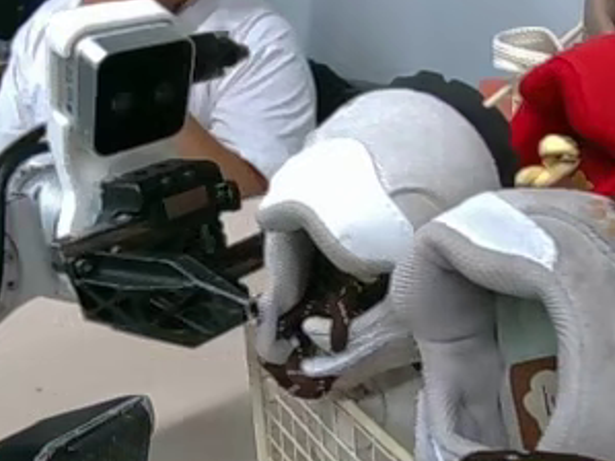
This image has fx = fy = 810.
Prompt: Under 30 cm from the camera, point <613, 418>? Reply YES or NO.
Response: YES

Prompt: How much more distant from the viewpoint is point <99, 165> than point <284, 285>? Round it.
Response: 7 cm

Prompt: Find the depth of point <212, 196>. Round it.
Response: 31 cm

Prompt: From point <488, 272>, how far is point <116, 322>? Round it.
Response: 16 cm

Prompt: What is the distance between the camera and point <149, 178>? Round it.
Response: 30 cm

